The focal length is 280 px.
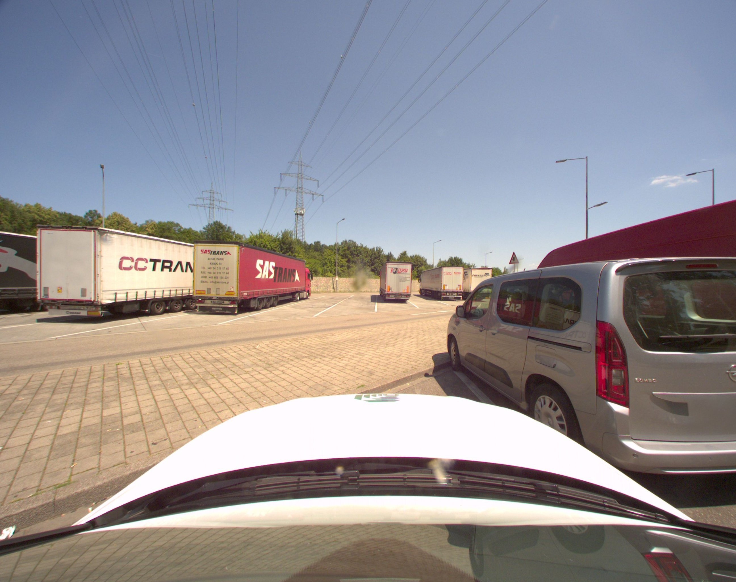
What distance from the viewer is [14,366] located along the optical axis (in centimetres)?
545

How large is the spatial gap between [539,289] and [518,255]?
1561 cm

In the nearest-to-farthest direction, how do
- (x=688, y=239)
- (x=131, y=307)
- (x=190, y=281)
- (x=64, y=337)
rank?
(x=688, y=239), (x=64, y=337), (x=131, y=307), (x=190, y=281)

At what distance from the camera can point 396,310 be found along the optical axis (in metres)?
19.6

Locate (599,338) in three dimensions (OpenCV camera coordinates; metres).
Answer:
(1.73, 0.37, 2.10)

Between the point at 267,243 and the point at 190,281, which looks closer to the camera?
the point at 190,281

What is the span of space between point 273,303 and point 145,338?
38.2ft

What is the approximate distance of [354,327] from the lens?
35.0ft

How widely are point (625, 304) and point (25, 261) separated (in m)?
23.1

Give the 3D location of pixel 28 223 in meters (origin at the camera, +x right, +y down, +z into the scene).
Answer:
(-91.73, -17.32, 73.37)

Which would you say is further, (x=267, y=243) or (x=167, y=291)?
(x=267, y=243)

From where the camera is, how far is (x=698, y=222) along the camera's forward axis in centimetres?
345

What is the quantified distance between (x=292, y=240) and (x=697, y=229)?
45.8 metres

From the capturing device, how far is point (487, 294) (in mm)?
3950

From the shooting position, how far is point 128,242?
41.8ft

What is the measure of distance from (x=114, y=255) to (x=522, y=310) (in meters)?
15.9

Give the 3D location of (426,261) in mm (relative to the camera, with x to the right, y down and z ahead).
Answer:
(14433, -7297, 74364)

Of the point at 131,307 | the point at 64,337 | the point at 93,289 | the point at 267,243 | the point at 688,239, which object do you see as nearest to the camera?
the point at 688,239

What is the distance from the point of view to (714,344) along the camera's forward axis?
2041mm

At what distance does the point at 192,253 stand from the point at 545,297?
16.6 metres

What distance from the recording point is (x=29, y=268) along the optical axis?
14.2 meters

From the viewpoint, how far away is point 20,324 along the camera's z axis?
11162 millimetres

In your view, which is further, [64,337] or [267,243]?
[267,243]
